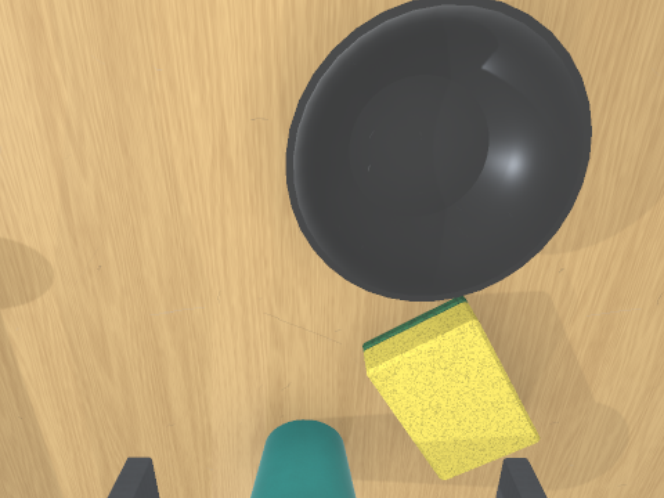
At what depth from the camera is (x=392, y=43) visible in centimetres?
18.5

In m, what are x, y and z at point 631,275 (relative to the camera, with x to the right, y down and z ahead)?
(0.161, 0.015, 0.251)

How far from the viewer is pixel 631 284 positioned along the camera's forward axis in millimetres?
253

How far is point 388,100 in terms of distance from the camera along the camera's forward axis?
0.206 meters

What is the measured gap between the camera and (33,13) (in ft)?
0.630

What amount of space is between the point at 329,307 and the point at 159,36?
15.0 centimetres

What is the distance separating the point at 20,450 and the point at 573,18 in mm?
383

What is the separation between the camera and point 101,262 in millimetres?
237

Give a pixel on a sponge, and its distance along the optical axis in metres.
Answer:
(448, 389), 0.244 metres

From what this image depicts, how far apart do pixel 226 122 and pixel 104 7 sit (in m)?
0.063

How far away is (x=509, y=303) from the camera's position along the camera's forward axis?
0.838 ft

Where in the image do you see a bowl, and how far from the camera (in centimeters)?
(439, 148), 21.6 centimeters

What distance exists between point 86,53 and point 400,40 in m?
0.130

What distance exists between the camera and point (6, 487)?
0.300 meters

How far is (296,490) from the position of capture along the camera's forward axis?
231mm

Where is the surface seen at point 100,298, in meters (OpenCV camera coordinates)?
(-0.123, 0.026, 0.245)
